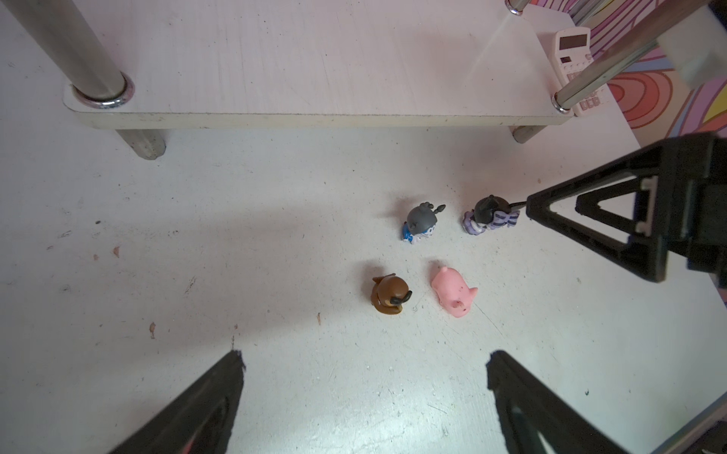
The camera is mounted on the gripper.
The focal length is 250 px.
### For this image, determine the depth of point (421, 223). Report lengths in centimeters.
Its depth is about 24.1 centimeters.

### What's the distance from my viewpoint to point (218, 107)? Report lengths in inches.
The camera is 7.3 inches from point (218, 107).

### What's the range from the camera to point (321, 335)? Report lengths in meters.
0.220 meters or so.

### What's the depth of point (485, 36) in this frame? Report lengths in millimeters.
About 328 millimeters.

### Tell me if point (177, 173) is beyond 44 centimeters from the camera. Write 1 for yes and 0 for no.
0

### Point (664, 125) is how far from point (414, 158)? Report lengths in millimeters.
583 millimeters

